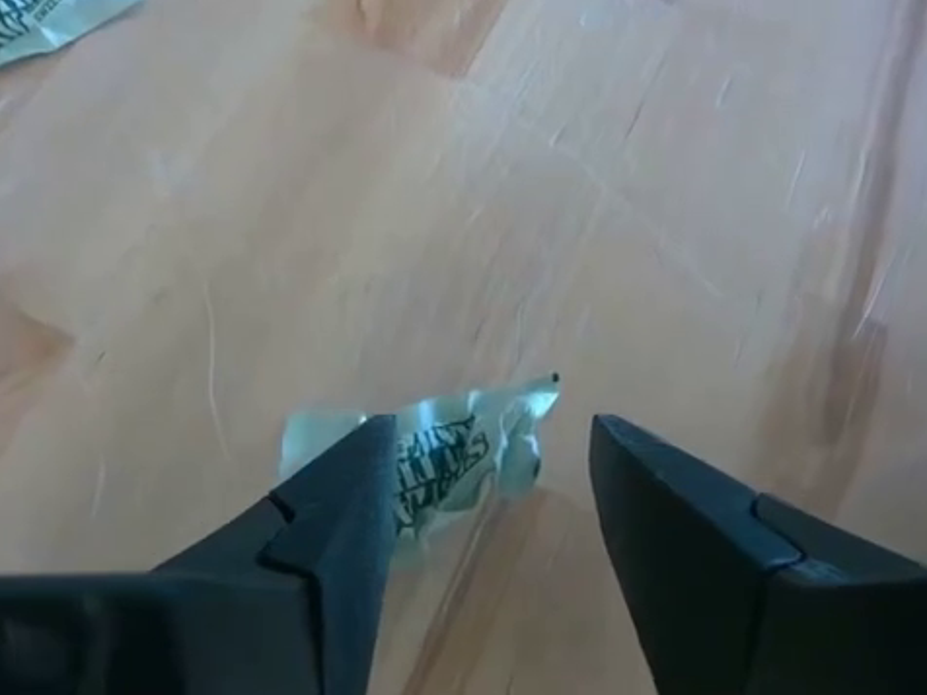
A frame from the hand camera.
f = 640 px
Query: Can you confirm the jaws are lined up with the single sachet at pixel (452,446) to within 0.021 m? True or false?
Result: True
Query: how far forward along the gripper's pointing direction is the single sachet at pixel (452,446) relative to the finger tips
Reply in plain English.
Result: 0.009 m more.
